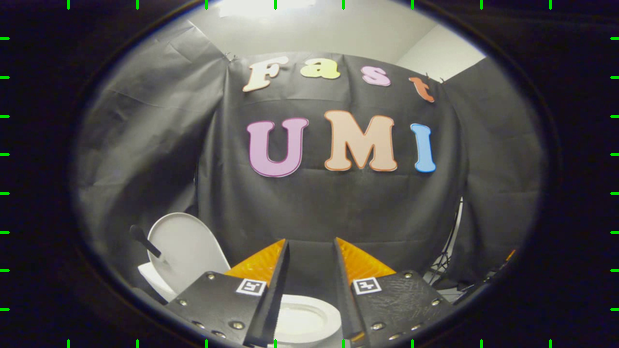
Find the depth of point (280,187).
27.9 in.

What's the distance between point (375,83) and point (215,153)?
39.7 in.

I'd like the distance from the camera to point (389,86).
28.4 in.

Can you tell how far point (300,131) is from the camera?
27.0 in.

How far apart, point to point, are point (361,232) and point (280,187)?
17.1 in.

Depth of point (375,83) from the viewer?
28.3 in.

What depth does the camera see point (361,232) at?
25.7 in.

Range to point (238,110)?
29.4 in.

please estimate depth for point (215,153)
27.6 in.

